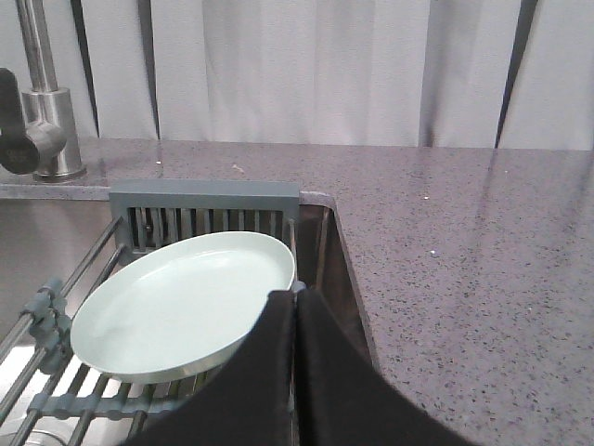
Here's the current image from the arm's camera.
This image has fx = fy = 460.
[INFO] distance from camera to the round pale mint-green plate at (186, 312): 39 centimeters
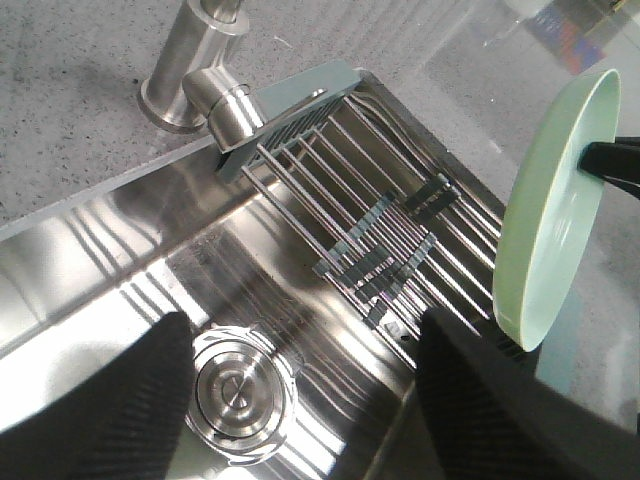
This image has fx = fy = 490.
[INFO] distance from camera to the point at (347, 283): 46 centimeters
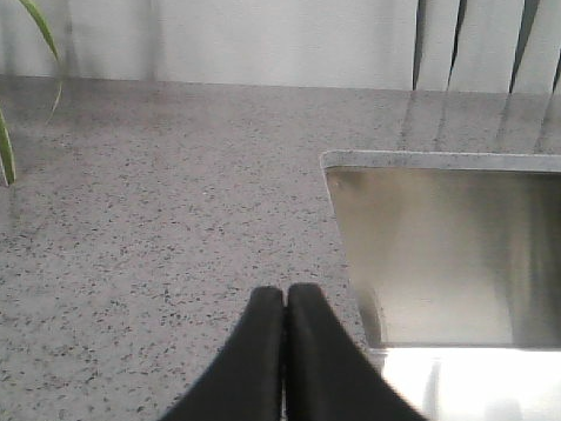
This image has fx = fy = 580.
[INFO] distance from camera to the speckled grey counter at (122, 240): 34 centimeters
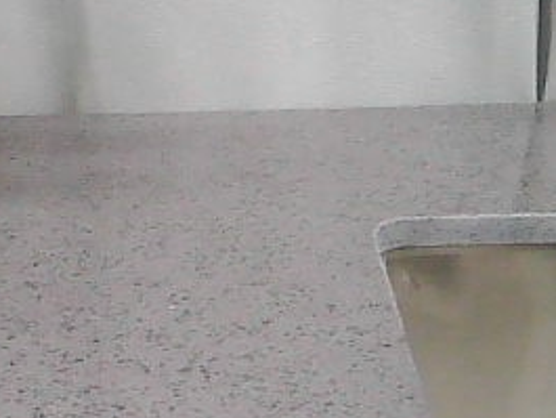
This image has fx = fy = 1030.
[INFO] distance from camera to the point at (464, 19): 64 centimeters
